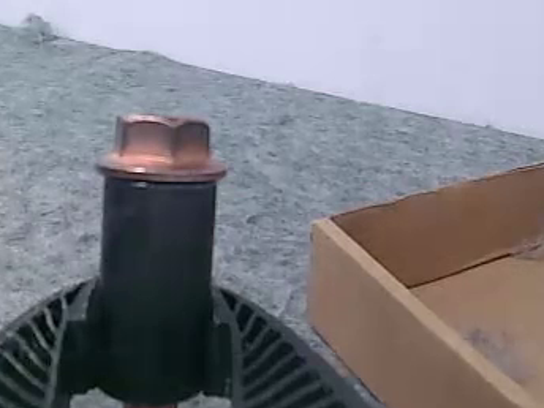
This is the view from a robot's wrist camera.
Query: distance camera the spot at pixel [407, 21]
Result: 16.6 inches
Query: How far is it from the spot at pixel [464, 105] over to the spot at pixel [426, 76]?
Result: 1.1 inches
Query: Say the depth of the spot at pixel [8, 358].
Result: 3.9 inches
Query: How far away from the viewer does the spot at pixel [15, 5] sit?
Result: 20.2 inches
Query: Between the spot at pixel [464, 105] and the spot at pixel [89, 342], what's closest to the camera?
Result: The spot at pixel [89, 342]
Query: how far behind the spot at pixel [238, 329], depth-wise, is the spot at pixel [426, 76]?
Result: 12.8 inches
Query: Estimate the real-world distance between the spot at pixel [15, 5] and the spot at pixel [407, 21].
Result: 11.4 inches
